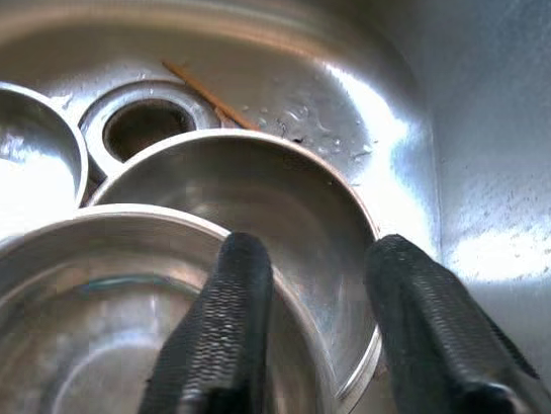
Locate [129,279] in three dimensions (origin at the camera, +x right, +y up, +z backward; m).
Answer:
(-0.058, -0.029, -0.166)

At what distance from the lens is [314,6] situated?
12.24 inches

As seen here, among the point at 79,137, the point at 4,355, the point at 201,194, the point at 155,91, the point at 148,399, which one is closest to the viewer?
the point at 148,399

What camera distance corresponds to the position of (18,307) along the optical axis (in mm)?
155

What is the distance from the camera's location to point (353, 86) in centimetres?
31.6

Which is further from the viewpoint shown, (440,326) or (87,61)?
(87,61)

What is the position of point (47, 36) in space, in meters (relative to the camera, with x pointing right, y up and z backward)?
(-0.188, 0.140, -0.345)

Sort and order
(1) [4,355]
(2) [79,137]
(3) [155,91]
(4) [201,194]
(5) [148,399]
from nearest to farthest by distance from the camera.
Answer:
(5) [148,399]
(1) [4,355]
(4) [201,194]
(2) [79,137]
(3) [155,91]

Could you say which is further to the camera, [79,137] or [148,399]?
[79,137]

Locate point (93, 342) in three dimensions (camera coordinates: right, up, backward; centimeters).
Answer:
(-7.3, -5.5, -16.6)

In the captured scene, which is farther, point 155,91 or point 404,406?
point 155,91

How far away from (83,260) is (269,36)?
24.9 centimetres

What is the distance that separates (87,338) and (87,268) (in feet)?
0.096

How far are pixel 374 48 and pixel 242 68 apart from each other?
108mm

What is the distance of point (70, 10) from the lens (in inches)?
13.78

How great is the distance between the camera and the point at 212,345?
6.1 centimetres

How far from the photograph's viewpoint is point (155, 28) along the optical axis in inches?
13.83

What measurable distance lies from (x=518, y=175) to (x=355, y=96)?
0.575 ft

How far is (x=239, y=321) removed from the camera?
0.066 metres

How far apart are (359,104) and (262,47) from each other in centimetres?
9.7

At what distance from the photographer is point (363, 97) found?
1.014 feet

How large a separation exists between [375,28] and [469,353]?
0.886 ft

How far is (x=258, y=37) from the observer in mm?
341
